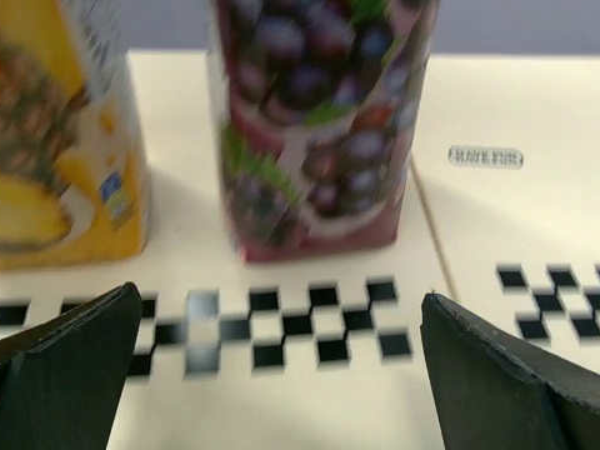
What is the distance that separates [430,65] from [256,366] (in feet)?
0.726

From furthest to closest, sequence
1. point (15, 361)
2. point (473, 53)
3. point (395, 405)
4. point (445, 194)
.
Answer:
point (473, 53), point (445, 194), point (395, 405), point (15, 361)

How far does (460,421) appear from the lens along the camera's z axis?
112 mm

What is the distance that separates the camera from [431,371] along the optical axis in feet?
0.449

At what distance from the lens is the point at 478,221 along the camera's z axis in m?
0.230

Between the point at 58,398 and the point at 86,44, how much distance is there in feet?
0.320

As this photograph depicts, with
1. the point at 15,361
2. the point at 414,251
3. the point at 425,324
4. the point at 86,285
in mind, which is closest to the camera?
the point at 15,361

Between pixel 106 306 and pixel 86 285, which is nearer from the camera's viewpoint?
pixel 106 306

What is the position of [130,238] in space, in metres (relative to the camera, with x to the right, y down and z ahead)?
(-0.068, 0.005, 0.197)

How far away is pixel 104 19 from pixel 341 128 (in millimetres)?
82

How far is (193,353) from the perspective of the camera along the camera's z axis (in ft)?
0.585

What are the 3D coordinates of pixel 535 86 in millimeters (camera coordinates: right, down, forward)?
(145, -85, 302)

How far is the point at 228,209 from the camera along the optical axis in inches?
7.62

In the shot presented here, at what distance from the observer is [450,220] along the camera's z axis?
9.01 inches

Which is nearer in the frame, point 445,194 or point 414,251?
point 414,251

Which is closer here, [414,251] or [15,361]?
[15,361]

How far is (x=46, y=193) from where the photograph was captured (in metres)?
0.154

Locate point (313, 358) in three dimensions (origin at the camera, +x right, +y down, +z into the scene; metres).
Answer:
(0.005, 0.050, 0.180)

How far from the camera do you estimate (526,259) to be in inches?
8.58

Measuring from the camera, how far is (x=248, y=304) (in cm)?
19.3

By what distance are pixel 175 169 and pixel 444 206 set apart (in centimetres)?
12.9

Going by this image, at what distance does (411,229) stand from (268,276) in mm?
71

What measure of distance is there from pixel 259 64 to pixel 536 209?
0.169m
